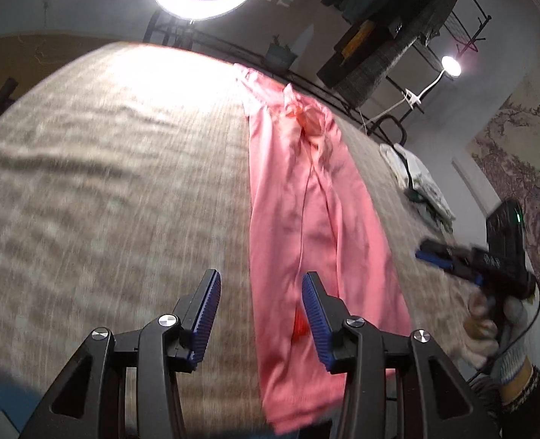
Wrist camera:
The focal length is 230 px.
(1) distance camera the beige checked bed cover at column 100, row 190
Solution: 15.5 cm
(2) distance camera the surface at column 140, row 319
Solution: 12.2 cm
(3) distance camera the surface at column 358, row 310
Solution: 20.5 cm
